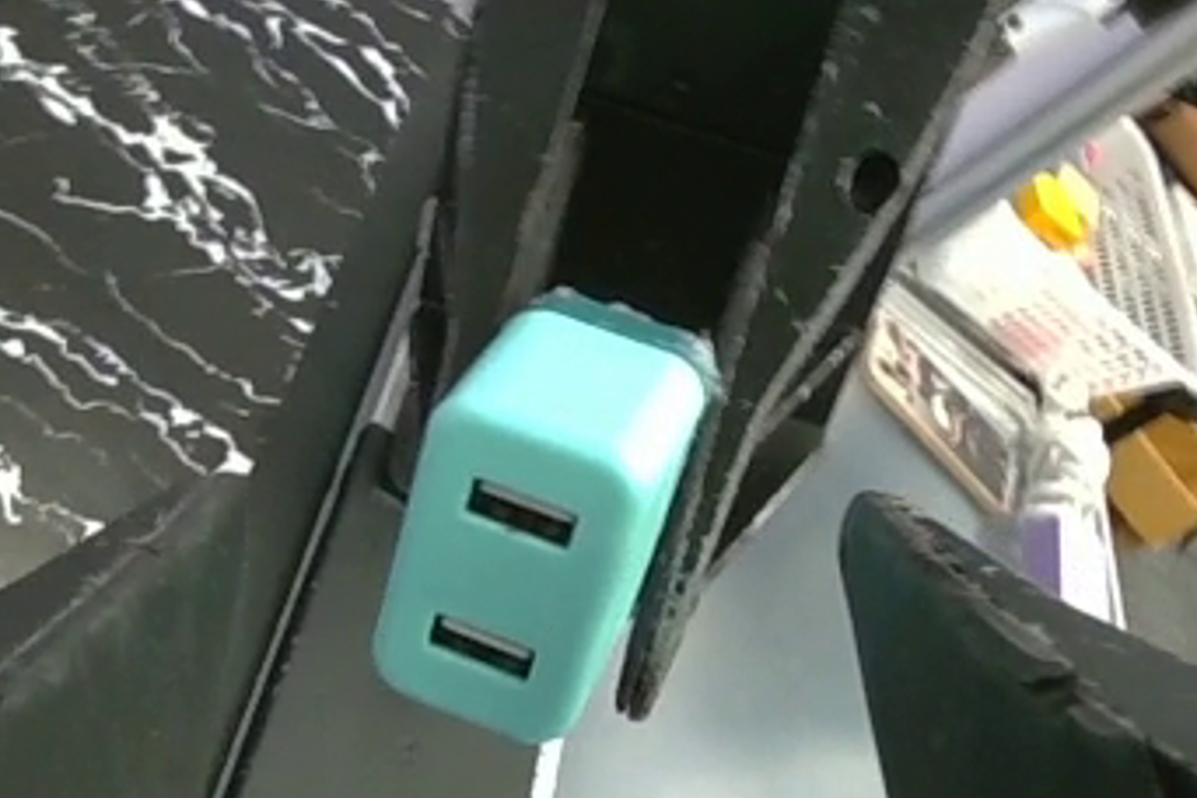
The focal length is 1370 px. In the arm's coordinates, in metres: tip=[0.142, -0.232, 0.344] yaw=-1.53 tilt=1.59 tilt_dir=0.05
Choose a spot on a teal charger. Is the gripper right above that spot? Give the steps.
Teal charger: pixel (551, 456)
Spot straight below the gripper: (544, 515)
Offset right in the picture ≈ -0.004 m
Offset up in the picture ≈ 0.003 m
Picture right, in the arm's axes = (cos(yaw), sin(yaw)) = (cos(-1.53), sin(-1.53)) = (0.041, -0.999)
Picture up, in the arm's axes = (-sin(yaw), cos(yaw)) = (0.999, 0.041)
Move = offset right × picture right + offset up × picture up = -0.004 × (0.041, -0.999) + 0.003 × (0.999, 0.041) = (0.003, 0.004) m
Target = tip + move = (0.142, -0.232) + (0.003, 0.004) = (0.145, -0.228) m
Length of the move = √(0.003² + 0.004²) = 0.005 m
Lined up (within 0.02 m)? 0.005 < 0.02, so yes
